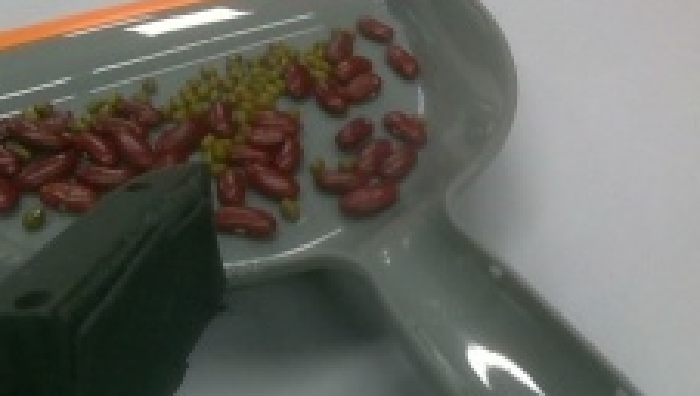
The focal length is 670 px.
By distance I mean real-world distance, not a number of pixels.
Between pixel <20, 239> and pixel <611, 187>, how far is it? Answer in a sentence. Answer: It's about 16.6 cm.
Quick check: how far is pixel <475, 91> from pixel <453, 171>? Tell me briefly. Answer: Just about 3.7 cm.
From where this photo was taken, how far away is pixel <453, 171>? Tell me briefly. Answer: Somewhere near 19.7 cm.
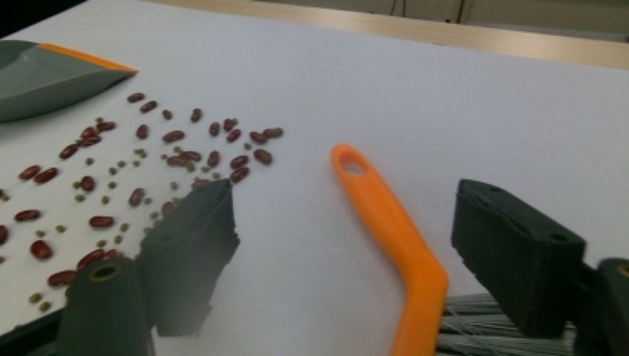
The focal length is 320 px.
Between pixel <68, 58> and pixel <515, 239>, how far is it? Answer in a sentence. Answer: It's about 46.7 cm.
Quick check: how far is pixel <43, 230> from pixel <336, 292>? Tell me briefly. Answer: Just about 19.4 cm.
From where this photo was taken, how far away is pixel <580, 285>? Tell me briefly. Answer: Somewhere near 6.4 cm.
